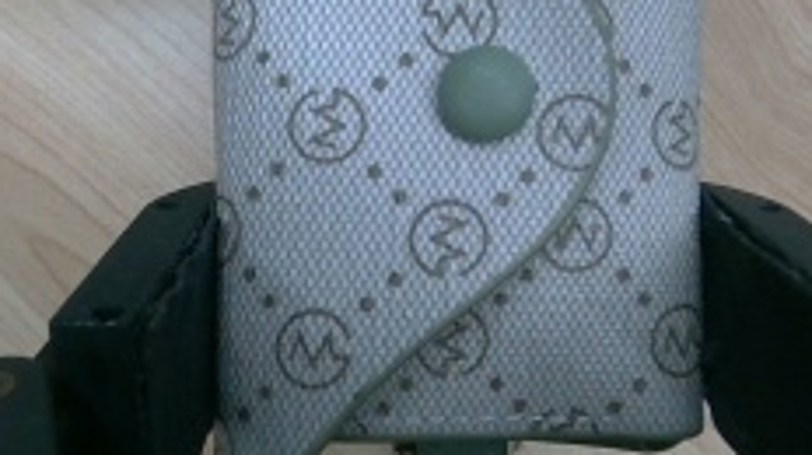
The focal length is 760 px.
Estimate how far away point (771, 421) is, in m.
0.08
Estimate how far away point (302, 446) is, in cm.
8.5
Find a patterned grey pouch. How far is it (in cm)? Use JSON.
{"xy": [456, 117], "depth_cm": 8.3}
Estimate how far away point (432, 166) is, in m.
0.08
